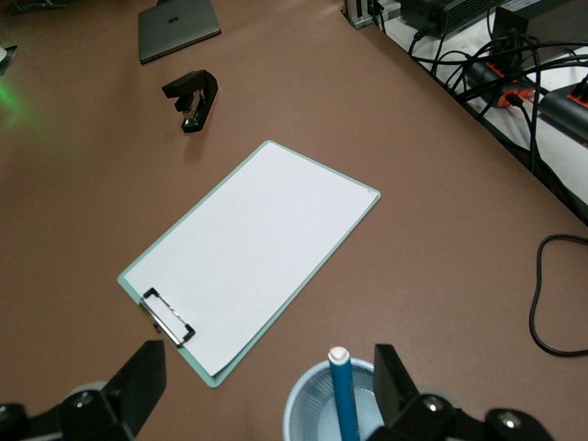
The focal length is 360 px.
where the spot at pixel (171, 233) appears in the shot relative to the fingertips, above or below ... above
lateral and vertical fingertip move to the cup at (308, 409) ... 21 mm right, then 103 mm down
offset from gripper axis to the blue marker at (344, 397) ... 47 mm right, then 78 mm down
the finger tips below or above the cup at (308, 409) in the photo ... above
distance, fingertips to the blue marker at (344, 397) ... 124 mm
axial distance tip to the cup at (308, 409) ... 107 mm
